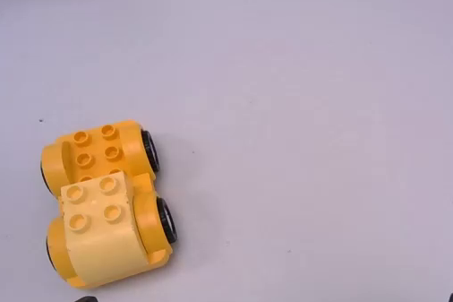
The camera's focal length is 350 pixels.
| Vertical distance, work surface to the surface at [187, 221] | 0.0 cm |
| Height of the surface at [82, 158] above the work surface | 2.3 cm |
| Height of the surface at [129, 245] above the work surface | 3.4 cm |
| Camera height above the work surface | 20.3 cm |
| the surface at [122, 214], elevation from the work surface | 4.0 cm |
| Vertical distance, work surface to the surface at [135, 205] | 3.4 cm |
